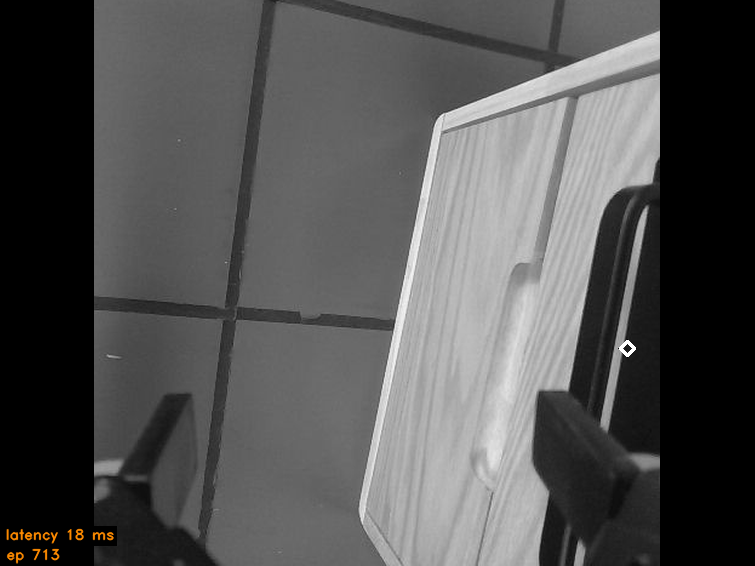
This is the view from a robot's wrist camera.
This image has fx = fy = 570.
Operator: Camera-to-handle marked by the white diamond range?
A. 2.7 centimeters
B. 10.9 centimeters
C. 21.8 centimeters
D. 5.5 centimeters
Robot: C.
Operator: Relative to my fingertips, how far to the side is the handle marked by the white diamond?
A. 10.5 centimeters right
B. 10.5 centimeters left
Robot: A.
